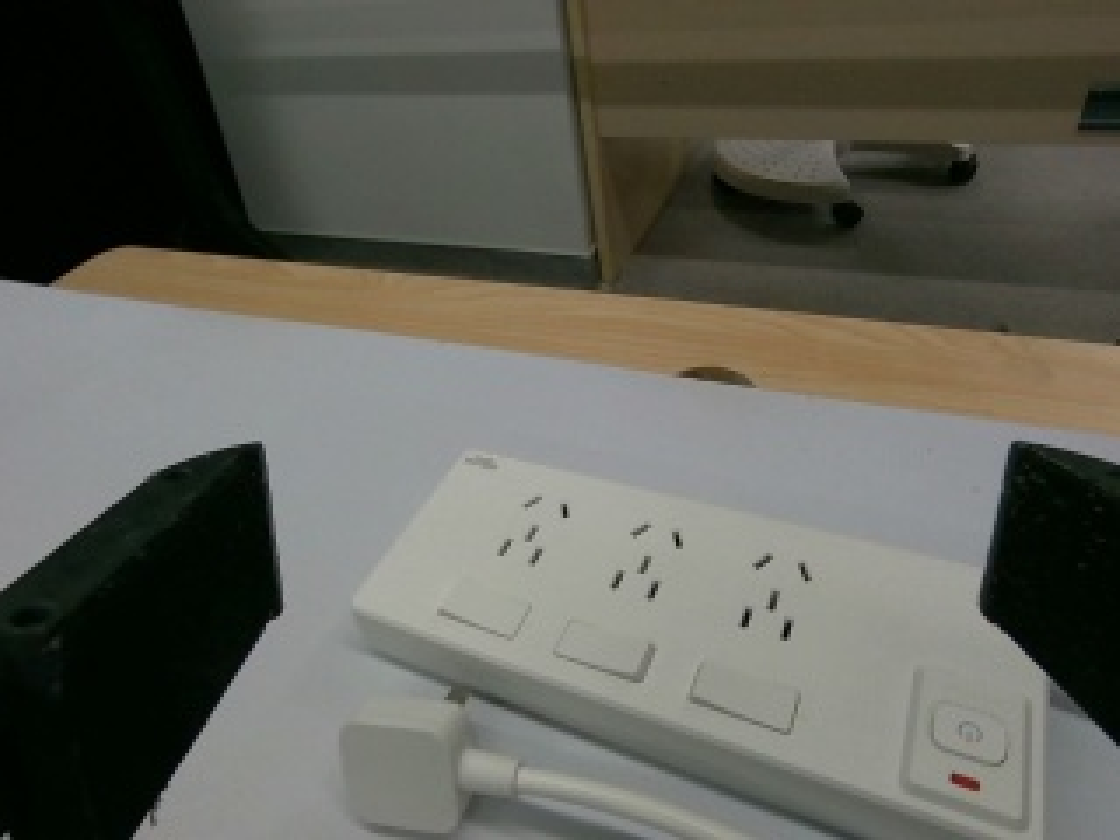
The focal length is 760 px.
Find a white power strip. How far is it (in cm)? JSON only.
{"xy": [778, 656], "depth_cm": 22.8}
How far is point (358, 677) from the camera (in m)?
0.271
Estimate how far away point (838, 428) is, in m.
0.334
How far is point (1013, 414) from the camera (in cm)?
35.5
